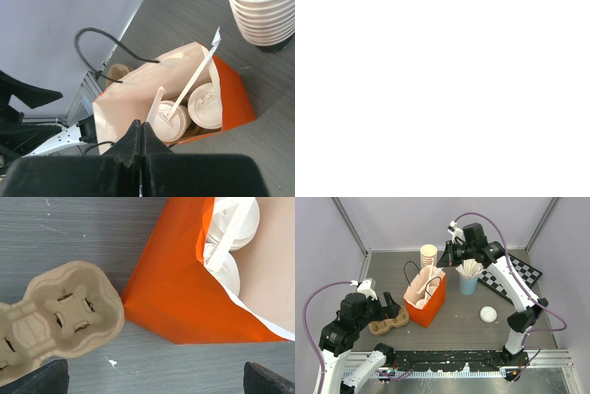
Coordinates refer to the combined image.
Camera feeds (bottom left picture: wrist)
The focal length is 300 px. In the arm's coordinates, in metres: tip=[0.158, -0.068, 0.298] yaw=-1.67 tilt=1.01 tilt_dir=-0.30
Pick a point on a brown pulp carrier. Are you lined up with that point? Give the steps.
Brown pulp carrier: at (23, 329)
Going straight down, the gripper lands at: (94, 363)
Gap right in the picture: about -0.087 m
Gap up in the picture: about 0.038 m
Picture right, in the arm's axes = (cos(yaw), sin(yaw)) = (cos(-1.67), sin(-1.67)) = (-0.099, -0.995)
Picture up, in the arm's axes = (-sin(yaw), cos(yaw)) = (0.995, -0.099)
Move = gap right * picture right + gap up * picture up = -0.087 * (-0.099, -0.995) + 0.038 * (0.995, -0.099) = (0.046, 0.083) m
Target = tip + move = (0.158, -0.068) + (0.046, 0.083) = (0.204, 0.015) m
Distance to move = sqrt(0.046^2 + 0.083^2) = 0.095 m
Lined up (within 0.02 m)? 0.095 >= 0.02, so no
